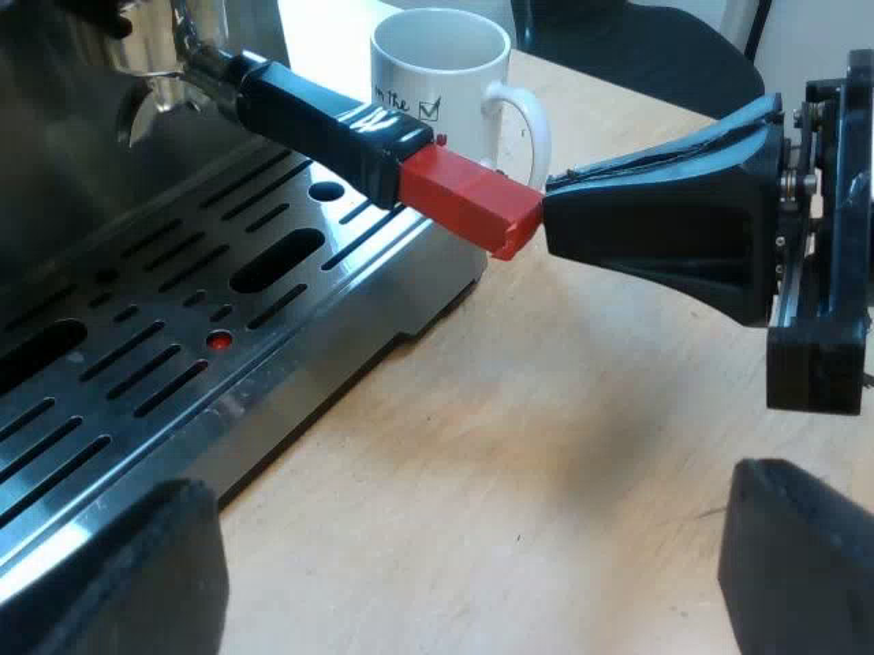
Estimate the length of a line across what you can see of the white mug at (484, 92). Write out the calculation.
Real size ≈ 11.5 cm
Edge pixels: (371, 35), (548, 124)
Size in pixels = √((548 − 371)² + (124 − 35)²) = 198 px
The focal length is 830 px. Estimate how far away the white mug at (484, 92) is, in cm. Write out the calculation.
Distance = focal length × real size ÷ size in pixels = 830 × 11.5 ÷ 198 = 48.2 cm
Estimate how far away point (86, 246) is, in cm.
38.6
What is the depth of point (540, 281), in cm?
47.9
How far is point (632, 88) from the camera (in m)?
0.974
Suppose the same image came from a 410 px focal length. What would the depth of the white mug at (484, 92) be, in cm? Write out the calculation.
Distance = focal length × real size ÷ size in pixels = 410 × 11.5 ÷ 198 = 23.8 cm
